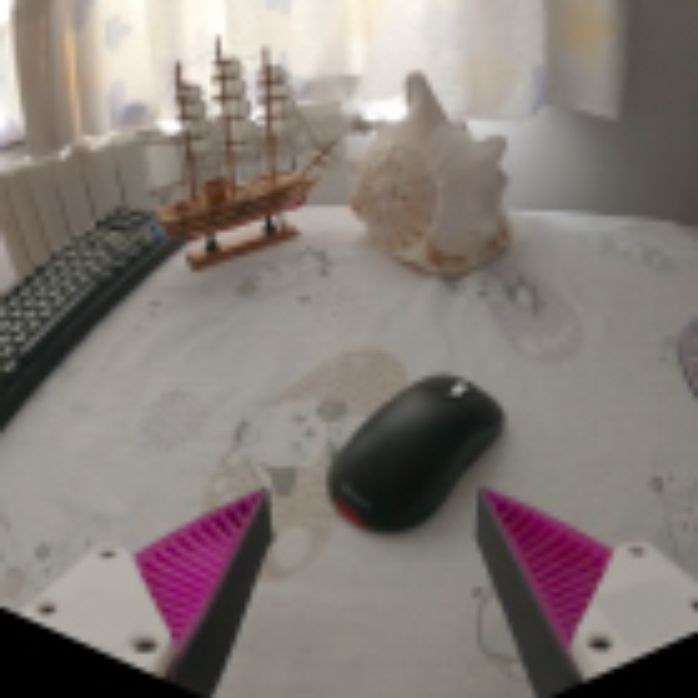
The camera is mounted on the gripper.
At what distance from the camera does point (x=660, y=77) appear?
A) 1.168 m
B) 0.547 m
B

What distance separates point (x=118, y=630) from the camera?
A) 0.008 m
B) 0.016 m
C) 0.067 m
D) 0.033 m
C

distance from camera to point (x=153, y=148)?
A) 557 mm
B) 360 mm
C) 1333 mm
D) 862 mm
B

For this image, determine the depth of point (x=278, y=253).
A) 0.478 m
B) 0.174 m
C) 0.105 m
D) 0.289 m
A

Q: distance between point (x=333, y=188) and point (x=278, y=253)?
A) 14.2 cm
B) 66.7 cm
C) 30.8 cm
C

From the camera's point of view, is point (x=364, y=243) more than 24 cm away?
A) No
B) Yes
B

